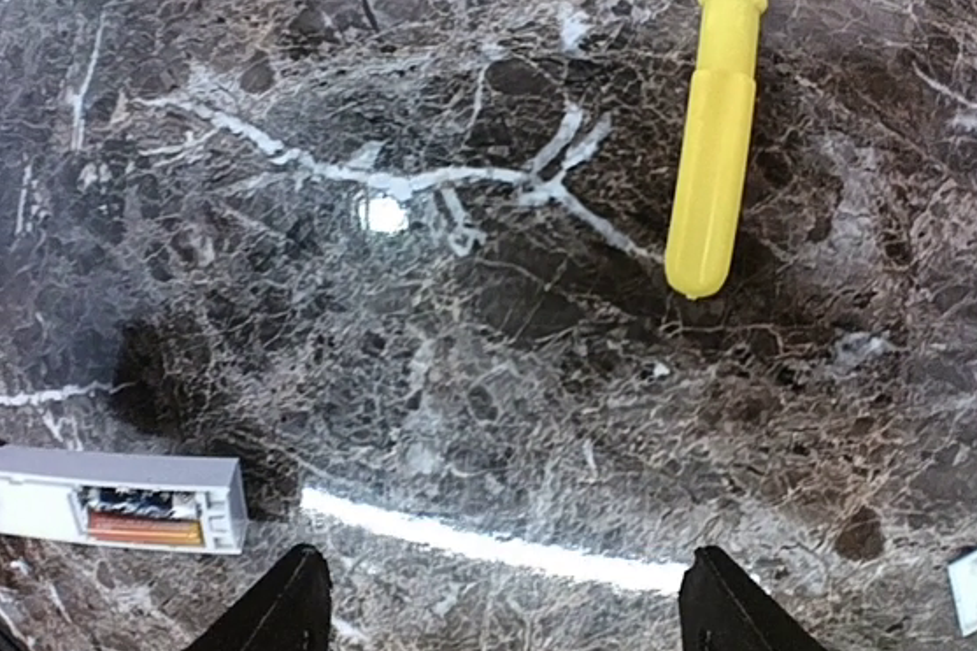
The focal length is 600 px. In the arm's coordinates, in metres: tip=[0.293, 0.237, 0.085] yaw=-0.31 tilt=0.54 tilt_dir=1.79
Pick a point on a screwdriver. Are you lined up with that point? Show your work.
Screwdriver: at (723, 85)
Spot straight below the gripper: (584, 462)
Offset right in the image ≈ 0.039 m
Offset up in the image ≈ 0.099 m
Image right, in the arm's axes = (cos(yaw), sin(yaw)) = (cos(-0.31), sin(-0.31)) = (0.952, -0.305)
Image up, in the arm's axes = (-sin(yaw), cos(yaw)) = (0.305, 0.952)
Move = offset right · image right + offset up · image up = 0.039 · (0.952, -0.305) + 0.099 · (0.305, 0.952) = (0.067, 0.082) m
New position = tip + move = (0.293, 0.237) + (0.067, 0.082) = (0.360, 0.319) m
Distance to move = √(0.067² + 0.082²) = 0.106 m
Lined up (within 0.02 m)? 0.106 ≥ 0.02, so no
